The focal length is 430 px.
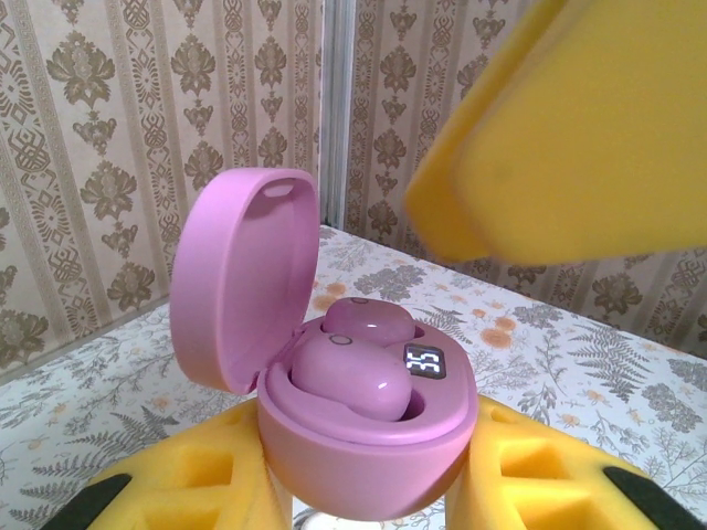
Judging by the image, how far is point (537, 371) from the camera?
524 millimetres

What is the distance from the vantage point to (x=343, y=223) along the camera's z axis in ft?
2.970

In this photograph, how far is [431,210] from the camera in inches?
2.98

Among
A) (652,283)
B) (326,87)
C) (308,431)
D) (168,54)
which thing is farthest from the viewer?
(326,87)

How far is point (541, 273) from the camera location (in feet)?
2.335

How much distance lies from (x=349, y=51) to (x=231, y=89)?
24.1 cm

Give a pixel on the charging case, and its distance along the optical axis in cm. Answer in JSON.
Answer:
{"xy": [365, 443], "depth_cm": 6.0}

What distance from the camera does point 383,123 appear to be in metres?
0.773

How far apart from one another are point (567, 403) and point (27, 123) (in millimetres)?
645

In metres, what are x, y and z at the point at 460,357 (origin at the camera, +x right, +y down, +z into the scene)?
(0.021, 0.018, 0.086)

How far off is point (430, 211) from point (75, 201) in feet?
1.770

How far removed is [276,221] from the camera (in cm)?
9.8

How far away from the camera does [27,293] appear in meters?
0.478

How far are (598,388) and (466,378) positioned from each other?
518 mm

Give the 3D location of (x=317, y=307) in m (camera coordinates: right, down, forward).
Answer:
(-0.056, 0.059, 0.610)

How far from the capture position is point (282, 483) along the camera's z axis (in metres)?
0.069

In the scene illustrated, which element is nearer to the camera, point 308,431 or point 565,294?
point 308,431

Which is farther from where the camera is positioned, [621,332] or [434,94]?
[434,94]
